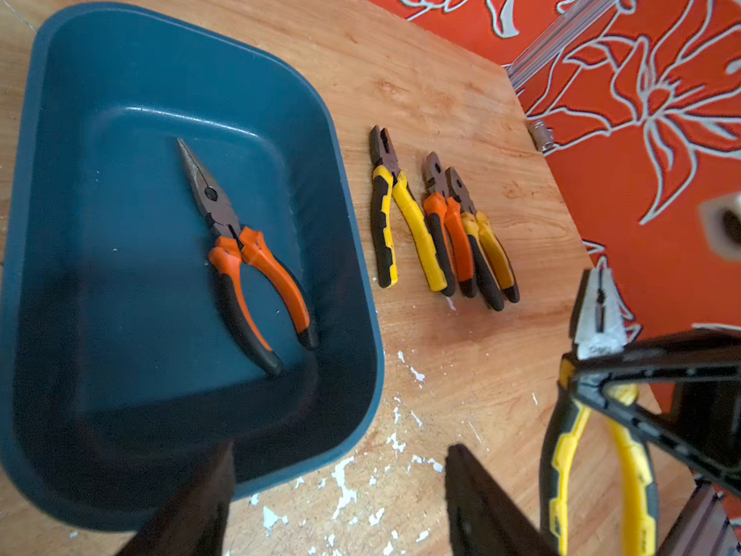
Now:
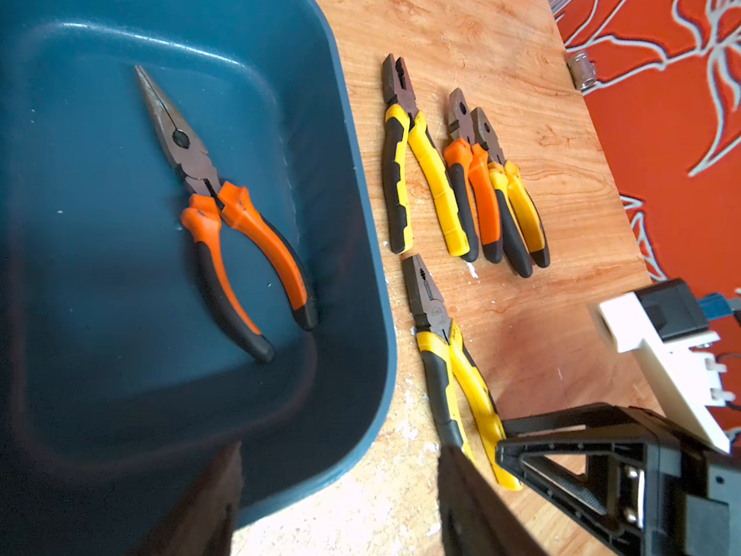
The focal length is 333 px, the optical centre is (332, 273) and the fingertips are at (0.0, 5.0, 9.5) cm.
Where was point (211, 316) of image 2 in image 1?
[231, 336]
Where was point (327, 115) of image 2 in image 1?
[325, 174]
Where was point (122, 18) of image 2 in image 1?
[167, 102]
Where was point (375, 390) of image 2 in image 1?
[366, 393]
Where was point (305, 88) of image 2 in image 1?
[307, 153]
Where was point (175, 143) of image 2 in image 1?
[206, 197]
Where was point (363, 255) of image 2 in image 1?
[356, 288]
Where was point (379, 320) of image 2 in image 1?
[370, 342]
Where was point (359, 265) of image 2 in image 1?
[353, 296]
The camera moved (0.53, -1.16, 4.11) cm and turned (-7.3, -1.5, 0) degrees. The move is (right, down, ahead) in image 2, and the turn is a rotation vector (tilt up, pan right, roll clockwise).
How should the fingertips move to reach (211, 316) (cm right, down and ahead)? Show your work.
In image 1: (231, 336)
Lens distortion: small
Without the rotation = (231, 336) rotated by (7.3, 1.5, 0) degrees = (242, 293)
Disparity in x = 242 - 211 = 31 px
Pixels from centre = 242 - 332 = -90 px
Depth = (focal length * move right - pixels from centre * move ahead) / disparity = (333 * 0.53 - (-90) * 4.11) / 31 = (176.49 - (-369.9)) / 31 = 546.39 / 31 = 17.6 cm
Right of the camera ≈ -6.4 cm
Down from the camera ≈ 2.1 cm
Offset = (right, down, depth) - fingertips = (-6.4, 2.1, 17.6) - (0.0, 5.0, 9.5) = (-6.4, -2.9, 8.1) cm
Between the fingers? no
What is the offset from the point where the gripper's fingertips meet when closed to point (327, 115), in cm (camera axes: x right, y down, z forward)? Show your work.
In image 1: (325, 174)
Lens distortion: small, but non-square pixels can throw off triangulation
Depth ≈ 19.1 cm
Right of the camera ≈ -0.3 cm
Down from the camera ≈ -8.5 cm
Offset = (right, down, depth) - fingertips = (-0.3, -8.5, 19.1) - (0.0, 5.0, 9.5) = (-0.3, -13.5, 9.6) cm
Between the fingers? no
